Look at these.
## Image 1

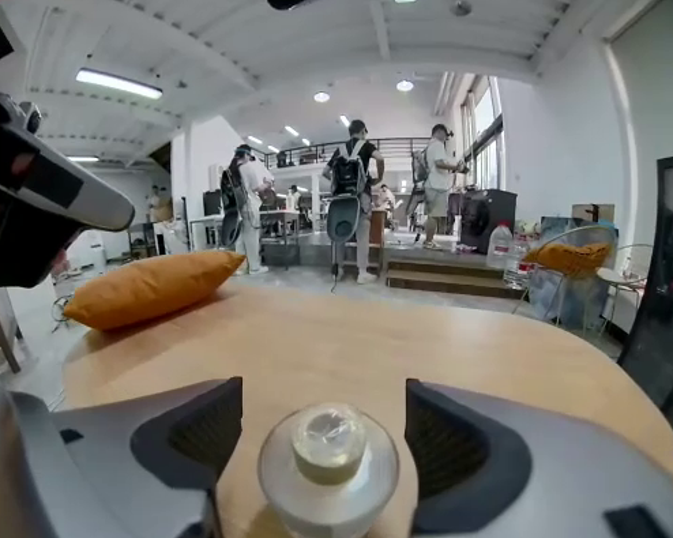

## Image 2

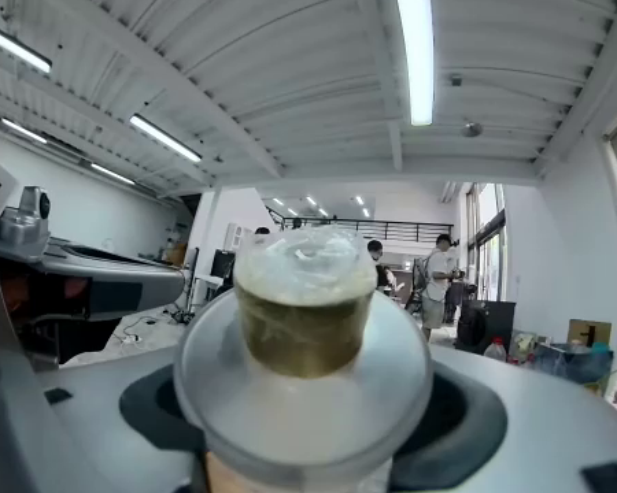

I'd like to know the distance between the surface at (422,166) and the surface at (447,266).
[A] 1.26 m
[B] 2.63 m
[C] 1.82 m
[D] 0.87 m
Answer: A
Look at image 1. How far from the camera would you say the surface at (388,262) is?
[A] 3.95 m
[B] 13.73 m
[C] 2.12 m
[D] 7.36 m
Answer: C
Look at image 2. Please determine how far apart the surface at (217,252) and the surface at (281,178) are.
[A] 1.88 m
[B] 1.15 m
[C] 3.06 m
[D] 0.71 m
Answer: A
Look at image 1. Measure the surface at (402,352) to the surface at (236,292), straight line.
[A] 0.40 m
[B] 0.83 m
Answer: A
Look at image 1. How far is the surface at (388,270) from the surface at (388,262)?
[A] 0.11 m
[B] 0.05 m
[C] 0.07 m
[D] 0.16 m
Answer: A
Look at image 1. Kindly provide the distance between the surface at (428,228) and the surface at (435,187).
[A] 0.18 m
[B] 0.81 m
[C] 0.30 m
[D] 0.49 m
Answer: D
